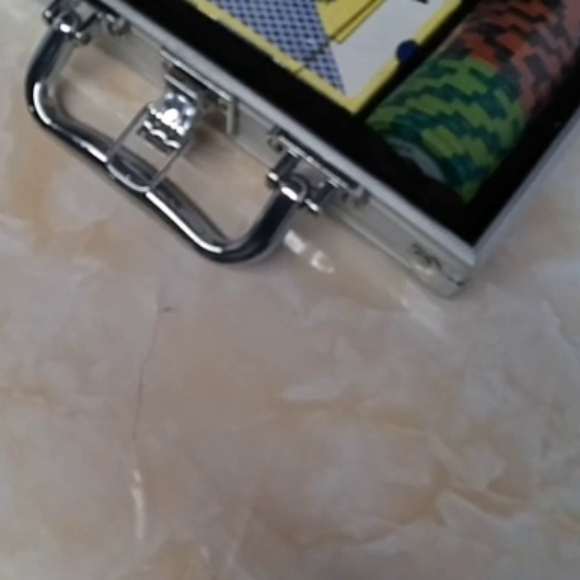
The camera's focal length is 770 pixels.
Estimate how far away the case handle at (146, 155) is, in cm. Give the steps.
Physical span ≈ 3.7 cm
Edge pixels: (121, 188), (193, 94)
Apparent span = √((193 - 121)² + (188 - 94)²) = 118 px
Depth = focal length · physical span / apparent span = 770 · 3.7 / 118 = 24.1 cm
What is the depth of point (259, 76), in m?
0.229
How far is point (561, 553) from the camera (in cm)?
21.2
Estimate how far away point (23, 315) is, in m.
0.239
